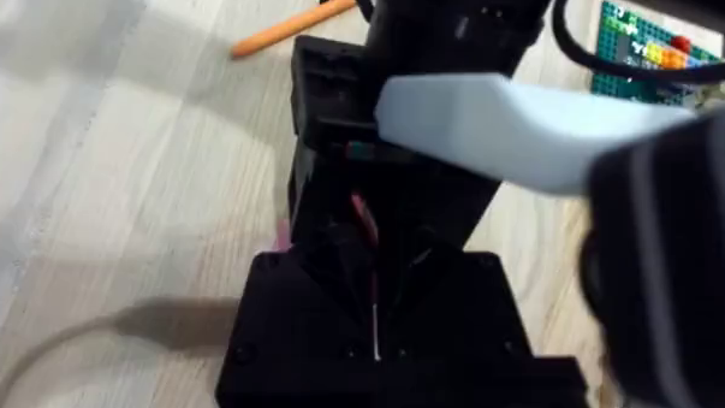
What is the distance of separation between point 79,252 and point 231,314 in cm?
10.0

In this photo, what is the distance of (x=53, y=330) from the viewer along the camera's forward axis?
267mm

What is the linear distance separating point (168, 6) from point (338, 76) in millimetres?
194

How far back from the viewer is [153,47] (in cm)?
30.9

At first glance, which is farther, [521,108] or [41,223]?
[41,223]

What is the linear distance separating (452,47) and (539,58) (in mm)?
272

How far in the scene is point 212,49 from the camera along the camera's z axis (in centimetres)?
32.0

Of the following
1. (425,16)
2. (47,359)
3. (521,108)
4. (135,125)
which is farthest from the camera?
(135,125)

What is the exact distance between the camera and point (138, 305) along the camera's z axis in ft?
0.92

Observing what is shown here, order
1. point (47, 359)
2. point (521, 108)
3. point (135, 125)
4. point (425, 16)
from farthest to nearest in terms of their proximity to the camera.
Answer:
point (135, 125) > point (47, 359) > point (425, 16) > point (521, 108)

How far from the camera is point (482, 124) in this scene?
4.71 inches

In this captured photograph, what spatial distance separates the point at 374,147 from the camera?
0.18 meters

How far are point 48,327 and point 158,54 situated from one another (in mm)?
188

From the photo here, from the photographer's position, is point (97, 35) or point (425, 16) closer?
point (425, 16)

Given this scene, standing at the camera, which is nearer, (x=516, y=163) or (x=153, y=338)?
(x=516, y=163)

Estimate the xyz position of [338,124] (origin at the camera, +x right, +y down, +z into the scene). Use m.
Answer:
(-0.010, -0.032, 0.179)

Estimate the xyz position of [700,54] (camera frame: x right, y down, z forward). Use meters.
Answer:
(0.363, -0.161, 0.462)

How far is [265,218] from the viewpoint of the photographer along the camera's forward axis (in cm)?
31.2

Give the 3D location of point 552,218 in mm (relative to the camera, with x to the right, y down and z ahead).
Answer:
(166, 13, 380)

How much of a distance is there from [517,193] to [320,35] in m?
0.21

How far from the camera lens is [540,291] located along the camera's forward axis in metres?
0.36

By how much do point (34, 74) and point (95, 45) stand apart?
0.134ft

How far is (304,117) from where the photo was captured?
18.1 centimetres
